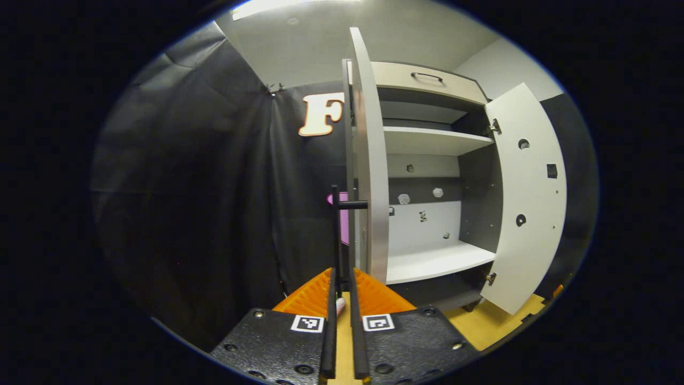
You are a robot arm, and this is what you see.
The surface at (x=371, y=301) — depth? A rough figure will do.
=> Around 9 cm.
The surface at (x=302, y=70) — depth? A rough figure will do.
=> Around 59 cm.
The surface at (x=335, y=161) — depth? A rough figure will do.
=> Around 53 cm.
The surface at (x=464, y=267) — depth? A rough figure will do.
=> Around 22 cm.
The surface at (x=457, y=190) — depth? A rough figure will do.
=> Around 38 cm.
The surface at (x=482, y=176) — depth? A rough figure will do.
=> Around 27 cm.
